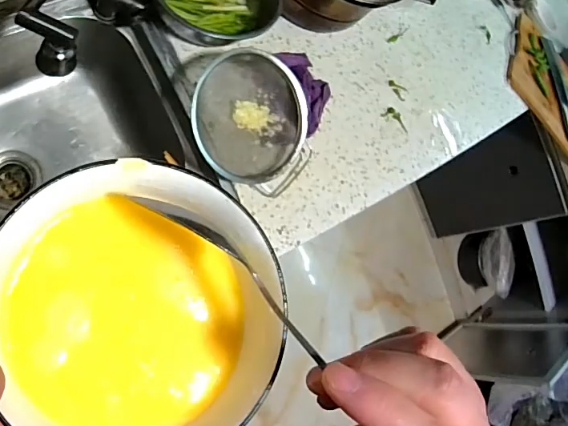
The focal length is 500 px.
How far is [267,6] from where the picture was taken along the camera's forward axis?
813 mm

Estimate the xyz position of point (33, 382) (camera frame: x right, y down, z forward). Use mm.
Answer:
(-92, 66, 164)

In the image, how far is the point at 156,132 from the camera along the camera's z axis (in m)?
0.768

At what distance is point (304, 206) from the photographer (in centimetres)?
80.5

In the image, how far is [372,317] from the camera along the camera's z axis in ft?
5.685

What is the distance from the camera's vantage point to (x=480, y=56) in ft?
3.678

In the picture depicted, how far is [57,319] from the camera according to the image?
0.173 meters

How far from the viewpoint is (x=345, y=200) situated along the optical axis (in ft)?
2.786

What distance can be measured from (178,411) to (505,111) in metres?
1.140

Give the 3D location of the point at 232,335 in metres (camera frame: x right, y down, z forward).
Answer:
(-0.020, 0.052, 0.207)

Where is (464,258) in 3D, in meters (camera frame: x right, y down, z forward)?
(0.739, 0.171, 1.895)

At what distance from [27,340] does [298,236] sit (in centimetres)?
63.5

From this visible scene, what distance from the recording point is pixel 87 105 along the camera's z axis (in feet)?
2.734

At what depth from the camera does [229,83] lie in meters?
0.758
